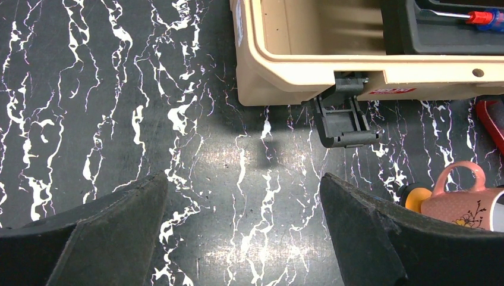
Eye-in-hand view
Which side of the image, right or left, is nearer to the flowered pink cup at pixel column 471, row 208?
right
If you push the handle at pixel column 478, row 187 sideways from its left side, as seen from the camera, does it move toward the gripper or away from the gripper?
away from the gripper
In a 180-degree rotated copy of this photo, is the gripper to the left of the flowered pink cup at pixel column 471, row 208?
no
